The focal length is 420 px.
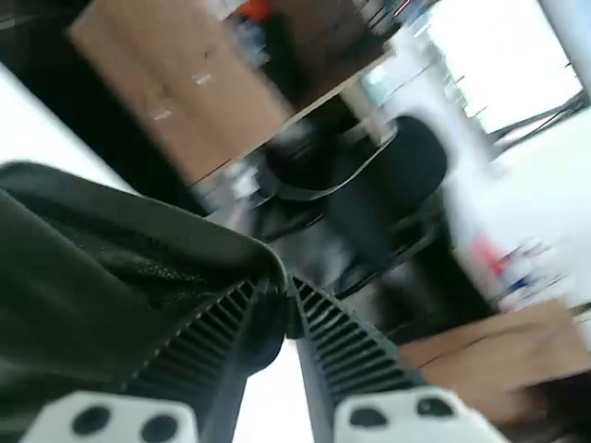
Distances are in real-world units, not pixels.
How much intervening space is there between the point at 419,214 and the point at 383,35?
2.643 ft

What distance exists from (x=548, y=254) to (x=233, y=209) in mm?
1694

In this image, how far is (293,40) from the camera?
4.762 ft

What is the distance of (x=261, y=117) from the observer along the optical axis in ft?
4.268

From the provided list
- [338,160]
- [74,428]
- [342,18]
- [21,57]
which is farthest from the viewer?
[338,160]

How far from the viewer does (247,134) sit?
1.342 m

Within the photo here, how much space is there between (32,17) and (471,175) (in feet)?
6.548

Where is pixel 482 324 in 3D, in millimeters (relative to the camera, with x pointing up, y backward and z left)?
(-431, -1700, -774)

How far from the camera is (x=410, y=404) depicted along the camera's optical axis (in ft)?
0.249

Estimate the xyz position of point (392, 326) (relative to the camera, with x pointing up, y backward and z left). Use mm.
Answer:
(-551, -2131, -517)

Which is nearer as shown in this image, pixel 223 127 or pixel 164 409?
pixel 164 409

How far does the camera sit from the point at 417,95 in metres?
2.066

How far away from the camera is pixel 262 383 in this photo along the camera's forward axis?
1.382 feet

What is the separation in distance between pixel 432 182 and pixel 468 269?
0.428 m

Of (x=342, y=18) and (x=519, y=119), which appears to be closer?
(x=342, y=18)

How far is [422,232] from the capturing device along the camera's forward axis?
185.6 cm

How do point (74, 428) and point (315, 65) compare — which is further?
point (315, 65)

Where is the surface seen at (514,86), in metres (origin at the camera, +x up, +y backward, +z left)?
(0.641, -2.042, -1.087)

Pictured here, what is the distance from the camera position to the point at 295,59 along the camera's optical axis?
1.473 meters

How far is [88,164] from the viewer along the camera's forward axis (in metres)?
0.391

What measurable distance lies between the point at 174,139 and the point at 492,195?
1695mm

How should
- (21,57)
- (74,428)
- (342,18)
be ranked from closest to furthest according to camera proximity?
(74,428) → (21,57) → (342,18)

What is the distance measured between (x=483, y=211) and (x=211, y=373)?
2387mm
